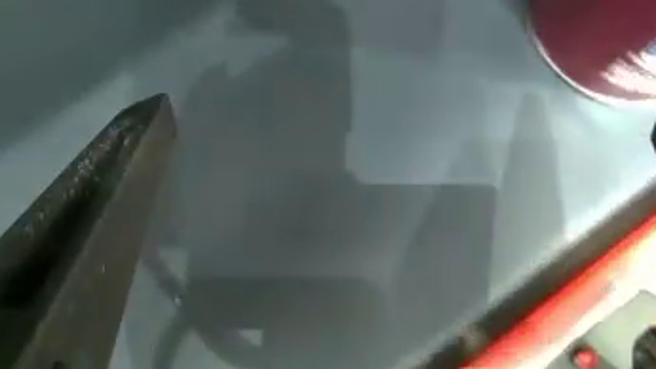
<question>distance camera the point at 151,63
Reply in plain English.</question>
<answer>I'd estimate 19.5 cm.</answer>
<question>Give me the range from the camera to the point at 289,166. Reply in plain English.</question>
<answer>Estimated at 18.9 cm.</answer>
<question>Would you say the point at 491,63 sits under 38 cm away from the camera?</question>
<answer>yes</answer>
<question>What is the depth value of the point at 259,128? Reply in plain English.</question>
<answer>Its depth is about 19.1 cm.</answer>
<question>Based on this photo, what's the distance between the point at 442,345 and the point at 151,63? Reply in plain English.</question>
<answer>~12.3 cm</answer>
<question>What's the distance to the point at 636,103 from the camera position? Reply in plain English.</question>
<answer>Maybe 17.9 cm.</answer>
